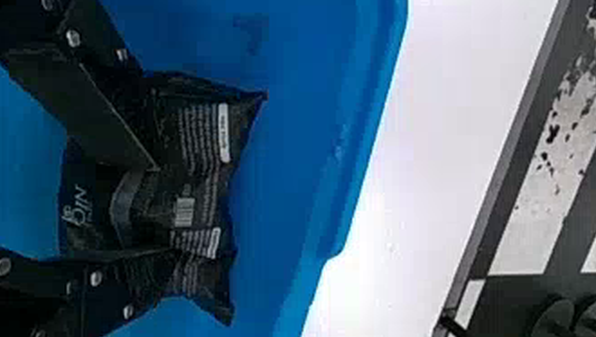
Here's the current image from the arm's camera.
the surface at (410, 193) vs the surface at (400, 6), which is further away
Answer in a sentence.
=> The more distant is the surface at (410, 193).
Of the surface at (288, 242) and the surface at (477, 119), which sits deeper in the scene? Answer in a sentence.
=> My answer is the surface at (477, 119).
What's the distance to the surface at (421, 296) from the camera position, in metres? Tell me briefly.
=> About 0.313 m from the camera.
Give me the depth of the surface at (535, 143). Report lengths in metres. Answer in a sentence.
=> The surface at (535, 143) sits about 1.501 m away.
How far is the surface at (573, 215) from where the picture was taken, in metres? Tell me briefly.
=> About 1.773 m from the camera.
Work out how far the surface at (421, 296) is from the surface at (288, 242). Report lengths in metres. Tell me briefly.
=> Close to 0.191 m.
